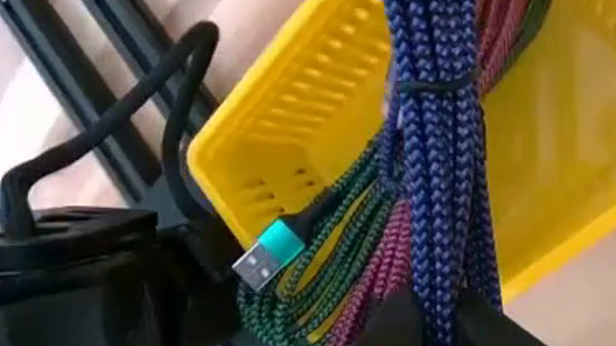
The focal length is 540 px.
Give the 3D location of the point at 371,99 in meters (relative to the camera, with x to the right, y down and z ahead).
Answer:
(0.028, -0.031, 0.232)

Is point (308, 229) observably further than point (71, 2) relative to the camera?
No

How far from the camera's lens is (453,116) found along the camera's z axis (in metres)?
0.09

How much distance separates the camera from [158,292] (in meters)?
0.20

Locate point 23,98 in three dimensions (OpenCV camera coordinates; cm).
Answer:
(-18.3, -4.7, 38.5)

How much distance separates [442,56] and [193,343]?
0.16 meters

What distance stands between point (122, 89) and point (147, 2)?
0.169ft

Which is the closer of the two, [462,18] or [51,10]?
[462,18]

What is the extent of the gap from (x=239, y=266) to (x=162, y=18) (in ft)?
0.59

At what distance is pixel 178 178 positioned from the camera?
0.24 metres

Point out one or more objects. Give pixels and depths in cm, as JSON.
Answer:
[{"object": "yellow basket", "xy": [598, 104], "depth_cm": 18.7}, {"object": "teal USB plug", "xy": [267, 252], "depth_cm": 18.4}]

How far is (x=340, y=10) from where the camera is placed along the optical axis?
178 millimetres

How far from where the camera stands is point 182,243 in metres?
0.22

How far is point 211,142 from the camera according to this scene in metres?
0.21

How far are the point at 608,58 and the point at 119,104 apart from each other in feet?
0.63

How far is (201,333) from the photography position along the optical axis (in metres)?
0.21

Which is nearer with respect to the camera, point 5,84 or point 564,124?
point 564,124

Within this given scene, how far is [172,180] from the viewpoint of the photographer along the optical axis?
23.5 cm
